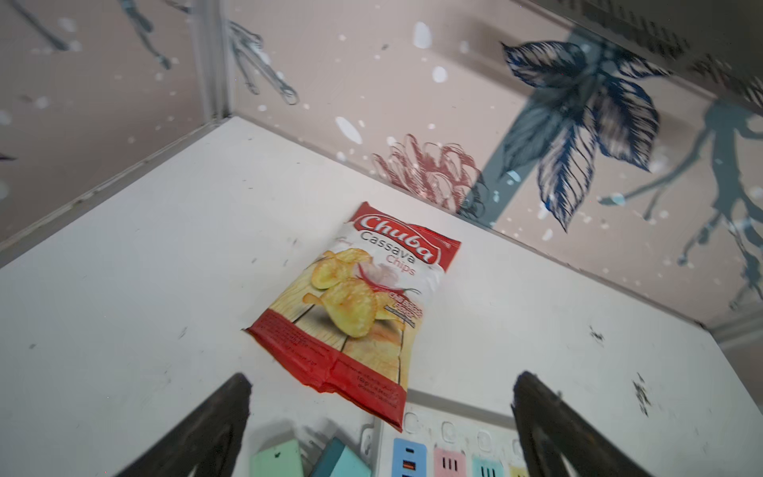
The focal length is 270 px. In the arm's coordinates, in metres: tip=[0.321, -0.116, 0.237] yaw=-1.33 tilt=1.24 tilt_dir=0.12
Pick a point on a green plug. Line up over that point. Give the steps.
Green plug: at (277, 460)
Going straight down, the gripper lands at: (300, 457)
Offset right in the image: about -0.020 m
Offset up in the image: about -0.001 m
Image right, in the arm's axes = (cos(yaw), sin(yaw)) = (cos(-1.33), sin(-1.33)) = (0.238, -0.971)
Image up, in the arm's axes = (-sin(yaw), cos(yaw)) = (0.971, 0.238)
Move = offset right * image right + offset up * image up = -0.020 * (0.238, -0.971) + (-0.001) * (0.971, 0.238) = (-0.006, 0.019) m
New position = tip + move = (0.321, -0.116) + (-0.006, 0.019) = (0.315, -0.097) m
Distance to move = sqrt((-0.006)^2 + 0.019^2) = 0.01992 m
Lined up to begin with (within 0.02 m)? 0.01992 < 0.02, so yes
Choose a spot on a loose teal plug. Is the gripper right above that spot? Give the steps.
Loose teal plug: at (342, 458)
Going straight down, the gripper lands at: (300, 457)
Offset right in the image: about 0.036 m
Offset up in the image: about 0.000 m
Image right, in the arm's axes = (cos(yaw), sin(yaw)) = (cos(-1.33), sin(-1.33)) = (0.238, -0.971)
Image up, in the arm's axes = (-sin(yaw), cos(yaw)) = (0.971, 0.238)
Move = offset right * image right + offset up * image up = 0.036 * (0.238, -0.971) + 0.000 * (0.971, 0.238) = (0.009, -0.035) m
New position = tip + move = (0.321, -0.116) + (0.009, -0.035) = (0.330, -0.151) m
Distance to move = sqrt(0.009^2 + (-0.035)^2) = 0.036 m
Lined up (within 0.02 m)? 0.036 >= 0.02, so no
